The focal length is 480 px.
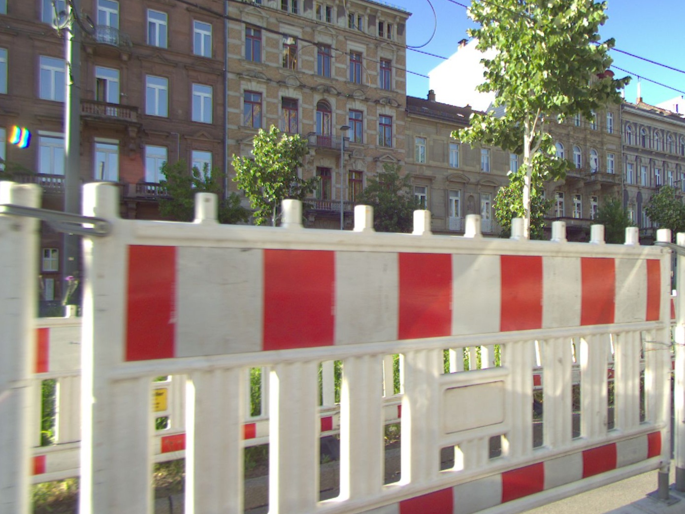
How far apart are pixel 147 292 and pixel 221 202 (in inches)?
271

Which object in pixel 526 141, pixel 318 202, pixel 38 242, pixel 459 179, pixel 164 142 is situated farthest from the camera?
pixel 459 179

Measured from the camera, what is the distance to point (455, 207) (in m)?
36.0

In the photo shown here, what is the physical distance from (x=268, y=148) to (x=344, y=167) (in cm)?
1844

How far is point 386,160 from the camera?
33.2 meters

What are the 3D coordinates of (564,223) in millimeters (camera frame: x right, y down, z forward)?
(18149, -2603, 38141)

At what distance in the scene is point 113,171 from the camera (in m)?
26.6

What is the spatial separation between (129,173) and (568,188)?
33.6 meters

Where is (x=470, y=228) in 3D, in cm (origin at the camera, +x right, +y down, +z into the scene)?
(970, -208, 3585)

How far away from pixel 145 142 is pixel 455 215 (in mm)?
20912

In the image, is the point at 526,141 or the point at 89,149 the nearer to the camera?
the point at 526,141

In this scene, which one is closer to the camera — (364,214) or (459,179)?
(364,214)

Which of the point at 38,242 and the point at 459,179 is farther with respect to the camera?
the point at 459,179

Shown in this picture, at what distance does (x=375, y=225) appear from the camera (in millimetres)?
28184

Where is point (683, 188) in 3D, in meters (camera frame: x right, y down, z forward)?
(35.79, -6.87, 47.78)

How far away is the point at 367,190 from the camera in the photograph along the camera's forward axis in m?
28.7

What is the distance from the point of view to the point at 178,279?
27.6 m

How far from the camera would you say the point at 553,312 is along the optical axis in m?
1.70

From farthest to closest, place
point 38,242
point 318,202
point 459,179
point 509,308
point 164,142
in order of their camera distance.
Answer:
point 459,179 → point 318,202 → point 164,142 → point 38,242 → point 509,308

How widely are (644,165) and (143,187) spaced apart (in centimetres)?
4491

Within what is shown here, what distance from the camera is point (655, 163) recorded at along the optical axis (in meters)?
46.3

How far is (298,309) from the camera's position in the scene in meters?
13.4

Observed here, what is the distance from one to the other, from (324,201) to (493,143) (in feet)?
83.7
